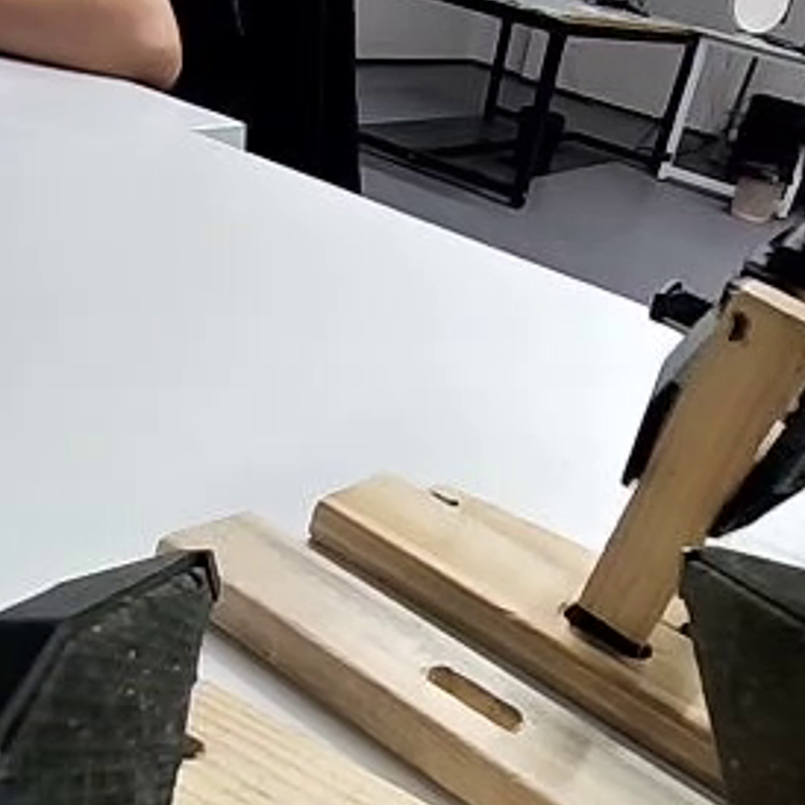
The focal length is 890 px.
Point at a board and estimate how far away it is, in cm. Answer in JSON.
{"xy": [580, 797], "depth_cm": 22.8}
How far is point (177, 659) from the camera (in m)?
0.091
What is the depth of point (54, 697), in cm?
6.6
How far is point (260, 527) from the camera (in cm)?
29.7
